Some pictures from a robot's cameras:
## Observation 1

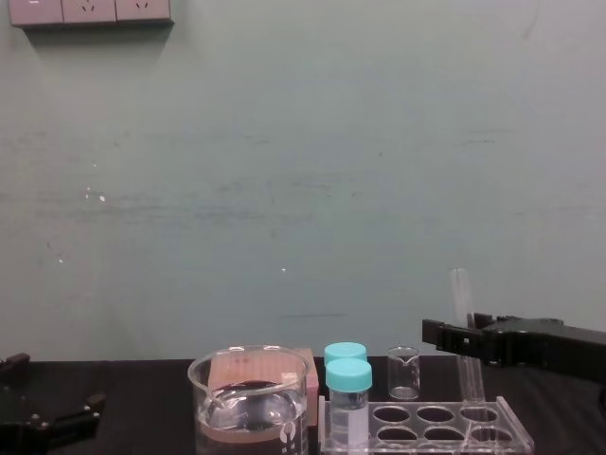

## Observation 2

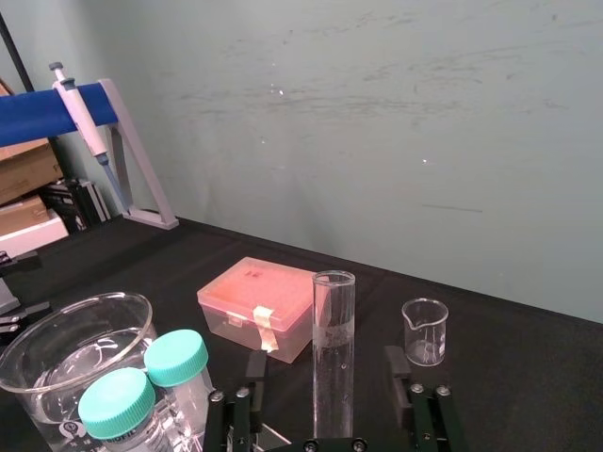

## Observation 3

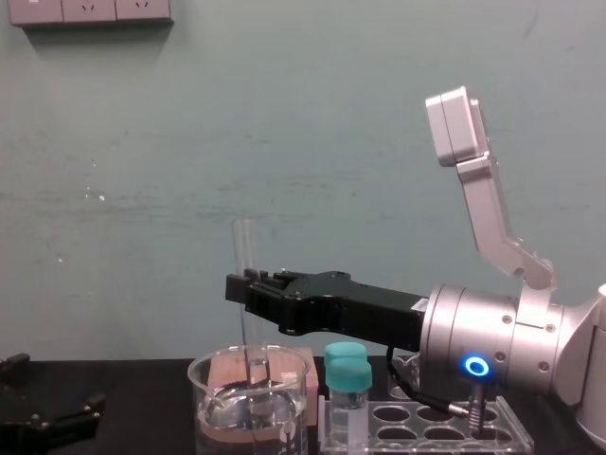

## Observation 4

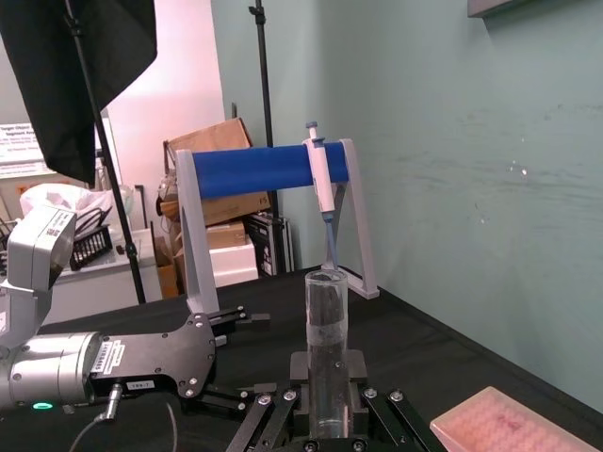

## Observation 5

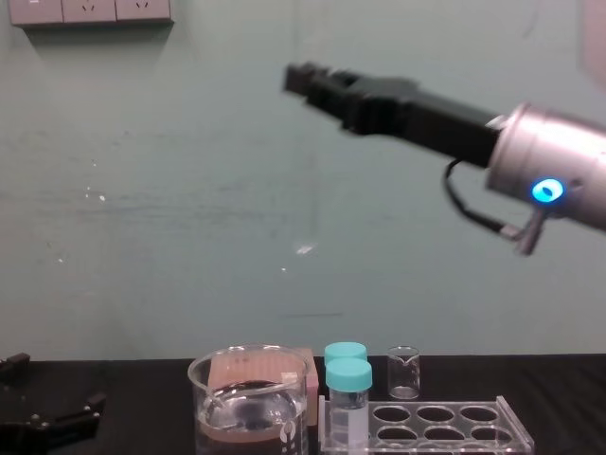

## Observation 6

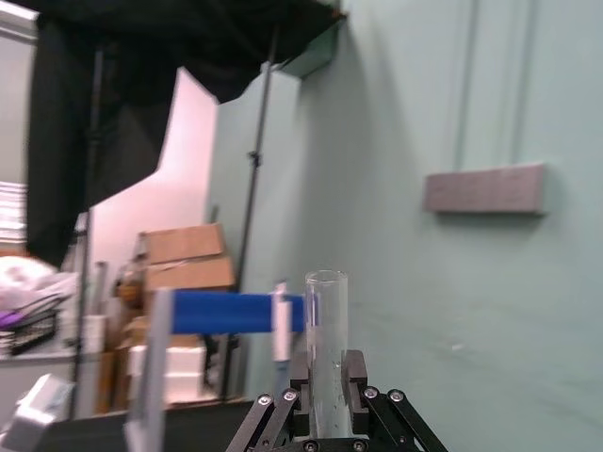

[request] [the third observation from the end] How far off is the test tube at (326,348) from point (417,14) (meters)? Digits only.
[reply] 0.932
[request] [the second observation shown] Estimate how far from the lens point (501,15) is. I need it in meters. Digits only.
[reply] 0.522
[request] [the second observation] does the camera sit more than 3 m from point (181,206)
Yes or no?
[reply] No
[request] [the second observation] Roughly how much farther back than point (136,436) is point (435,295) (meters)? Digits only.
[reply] 0.235
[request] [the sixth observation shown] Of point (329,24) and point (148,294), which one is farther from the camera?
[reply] point (148,294)
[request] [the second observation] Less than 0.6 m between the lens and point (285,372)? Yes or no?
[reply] Yes
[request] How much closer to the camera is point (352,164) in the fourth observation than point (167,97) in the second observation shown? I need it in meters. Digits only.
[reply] 0.418
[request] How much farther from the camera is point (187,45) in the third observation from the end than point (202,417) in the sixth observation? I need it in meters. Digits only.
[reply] 1.699
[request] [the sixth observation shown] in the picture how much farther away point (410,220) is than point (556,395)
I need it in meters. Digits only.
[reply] 0.332
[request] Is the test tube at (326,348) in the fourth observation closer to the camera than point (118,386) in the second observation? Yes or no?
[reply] Yes
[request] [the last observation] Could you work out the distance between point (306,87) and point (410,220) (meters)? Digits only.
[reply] 0.849
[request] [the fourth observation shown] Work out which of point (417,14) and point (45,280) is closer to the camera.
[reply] point (45,280)
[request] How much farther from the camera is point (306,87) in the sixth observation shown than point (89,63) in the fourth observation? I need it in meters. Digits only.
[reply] 0.523
